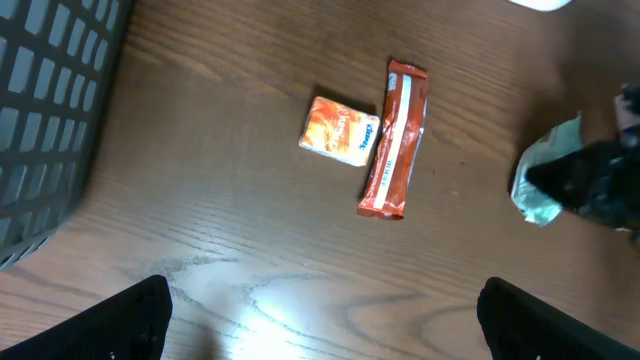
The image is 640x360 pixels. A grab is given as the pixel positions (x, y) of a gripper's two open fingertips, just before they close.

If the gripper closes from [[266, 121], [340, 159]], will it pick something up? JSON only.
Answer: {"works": false, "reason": "finger_hits_object"}

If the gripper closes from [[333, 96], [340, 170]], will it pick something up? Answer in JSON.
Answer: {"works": true}

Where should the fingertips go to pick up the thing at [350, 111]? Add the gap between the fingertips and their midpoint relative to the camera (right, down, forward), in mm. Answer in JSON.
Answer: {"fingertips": [[326, 167], [347, 100]], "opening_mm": 76, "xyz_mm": [16, -51, 356]}

